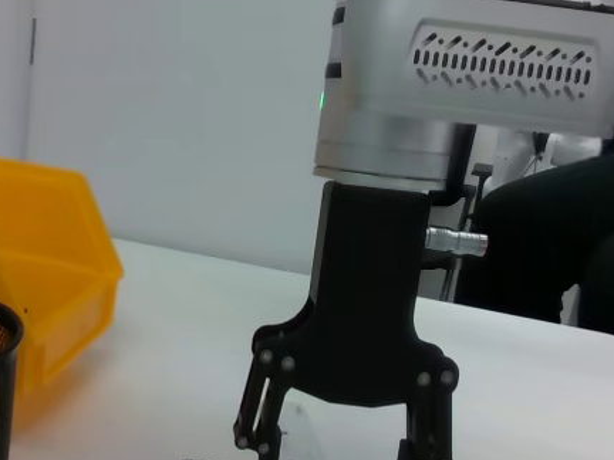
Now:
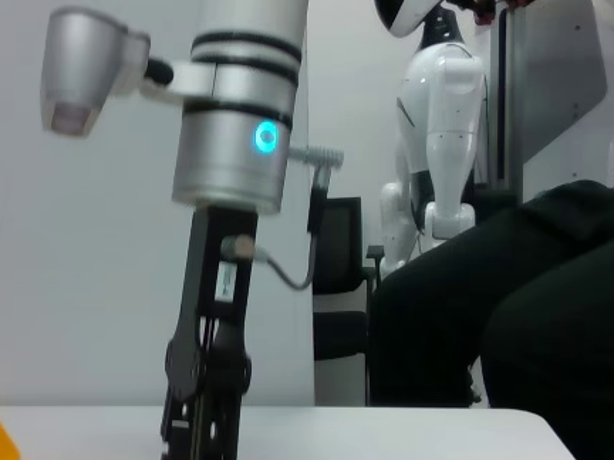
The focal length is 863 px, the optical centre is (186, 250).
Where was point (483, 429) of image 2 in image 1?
[577, 347]
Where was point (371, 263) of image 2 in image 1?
[475, 180]
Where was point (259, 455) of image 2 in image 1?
hidden
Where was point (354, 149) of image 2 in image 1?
hidden
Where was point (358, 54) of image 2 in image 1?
out of view
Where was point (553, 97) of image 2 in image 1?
out of view
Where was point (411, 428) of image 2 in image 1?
[502, 331]
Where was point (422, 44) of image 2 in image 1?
out of view
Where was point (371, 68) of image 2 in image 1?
out of view
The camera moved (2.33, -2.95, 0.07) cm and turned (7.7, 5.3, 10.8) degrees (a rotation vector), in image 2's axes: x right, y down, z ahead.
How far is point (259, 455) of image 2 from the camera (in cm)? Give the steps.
In image 1: hidden, so can't triangulate
Depth by eye: about 68.8 cm
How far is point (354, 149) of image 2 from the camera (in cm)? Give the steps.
In image 1: hidden, so can't triangulate
Depth by eye: about 257.6 cm
